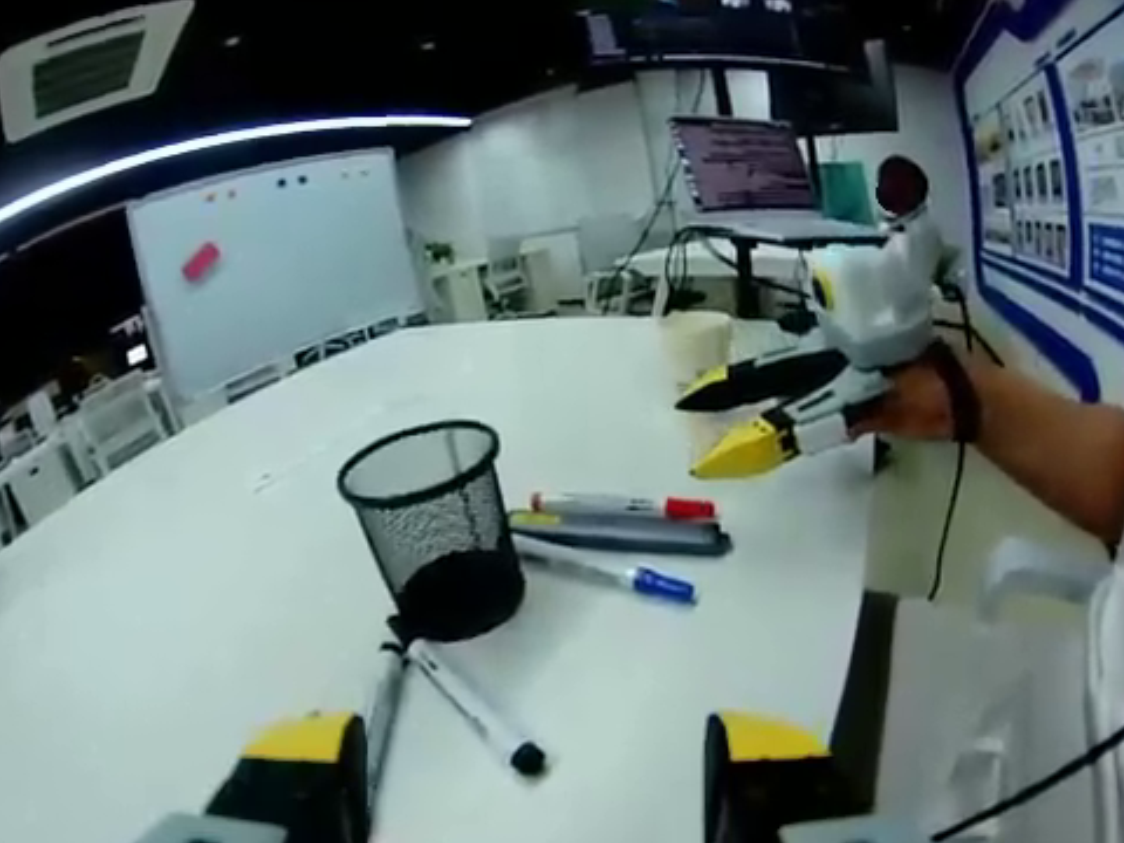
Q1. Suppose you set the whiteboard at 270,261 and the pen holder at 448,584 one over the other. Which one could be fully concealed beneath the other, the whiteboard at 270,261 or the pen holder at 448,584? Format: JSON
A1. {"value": "the pen holder"}

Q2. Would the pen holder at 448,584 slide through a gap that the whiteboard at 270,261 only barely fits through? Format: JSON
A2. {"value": "yes"}

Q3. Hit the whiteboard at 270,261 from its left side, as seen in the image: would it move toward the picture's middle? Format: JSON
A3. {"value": "yes"}

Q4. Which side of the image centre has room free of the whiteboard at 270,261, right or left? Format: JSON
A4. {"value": "right"}

